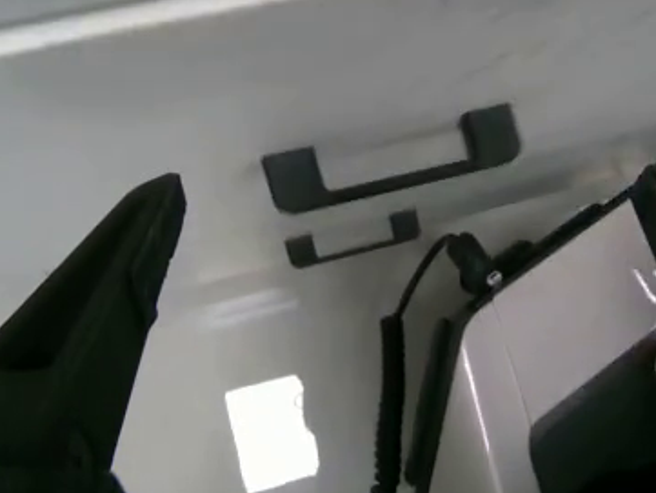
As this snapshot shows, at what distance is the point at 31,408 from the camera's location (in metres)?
0.079

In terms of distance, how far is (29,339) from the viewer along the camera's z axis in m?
0.090

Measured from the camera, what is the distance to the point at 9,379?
0.082 m

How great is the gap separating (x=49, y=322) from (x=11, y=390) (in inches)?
0.54

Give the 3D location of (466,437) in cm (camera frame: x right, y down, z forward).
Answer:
(9.1, 12.6, 39.2)

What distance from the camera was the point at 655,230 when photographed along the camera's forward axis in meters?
0.116

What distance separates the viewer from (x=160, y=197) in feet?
0.393

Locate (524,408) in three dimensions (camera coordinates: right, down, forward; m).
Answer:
(0.124, 0.103, 0.376)

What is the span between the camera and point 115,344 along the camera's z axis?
97mm

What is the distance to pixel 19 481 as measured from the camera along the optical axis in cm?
7.2

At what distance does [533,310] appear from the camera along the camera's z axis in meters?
0.386

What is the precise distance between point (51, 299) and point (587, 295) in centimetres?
38.1

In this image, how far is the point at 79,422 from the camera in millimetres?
86

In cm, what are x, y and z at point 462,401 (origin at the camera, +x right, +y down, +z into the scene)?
(8.7, 10.0, 38.6)
